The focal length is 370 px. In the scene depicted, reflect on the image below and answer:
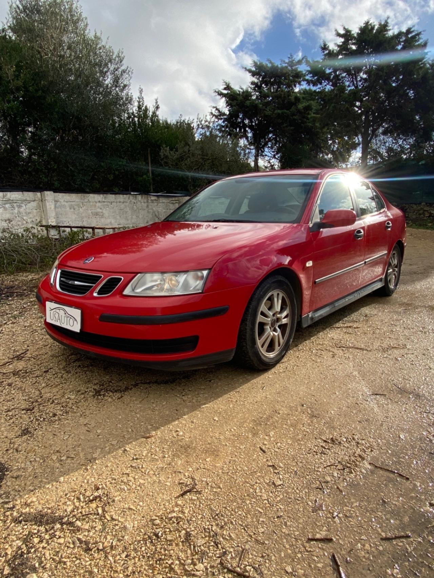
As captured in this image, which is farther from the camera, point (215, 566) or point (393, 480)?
point (393, 480)

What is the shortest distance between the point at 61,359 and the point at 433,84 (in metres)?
22.7

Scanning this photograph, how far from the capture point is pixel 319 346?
3.14 meters

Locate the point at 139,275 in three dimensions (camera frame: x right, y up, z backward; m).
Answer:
(-0.47, 0.08, -2.22)

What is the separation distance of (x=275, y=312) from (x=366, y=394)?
0.79 m

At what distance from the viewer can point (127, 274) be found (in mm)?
2250

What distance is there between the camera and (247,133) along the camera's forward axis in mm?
22203

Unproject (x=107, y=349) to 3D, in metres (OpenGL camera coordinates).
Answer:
(-0.68, -0.38, -2.28)

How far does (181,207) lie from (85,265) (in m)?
1.58

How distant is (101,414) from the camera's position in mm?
2137

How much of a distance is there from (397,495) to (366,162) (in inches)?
860

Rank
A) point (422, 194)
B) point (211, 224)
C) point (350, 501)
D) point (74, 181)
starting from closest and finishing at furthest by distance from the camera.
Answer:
point (350, 501) < point (211, 224) < point (74, 181) < point (422, 194)

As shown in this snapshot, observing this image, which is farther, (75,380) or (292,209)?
(292,209)

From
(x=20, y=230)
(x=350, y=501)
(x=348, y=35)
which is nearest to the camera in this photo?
(x=350, y=501)

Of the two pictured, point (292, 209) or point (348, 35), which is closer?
point (292, 209)

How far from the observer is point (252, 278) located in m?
2.38

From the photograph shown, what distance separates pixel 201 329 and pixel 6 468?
1176 millimetres

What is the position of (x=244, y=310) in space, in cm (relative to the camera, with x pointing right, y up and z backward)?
(18, -14, -240)

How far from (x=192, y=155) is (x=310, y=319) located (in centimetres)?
1137

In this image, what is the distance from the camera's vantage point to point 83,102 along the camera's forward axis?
1159 centimetres

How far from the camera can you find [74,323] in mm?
2334

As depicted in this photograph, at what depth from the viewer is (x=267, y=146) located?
2236 centimetres

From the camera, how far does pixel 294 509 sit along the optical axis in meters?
1.48
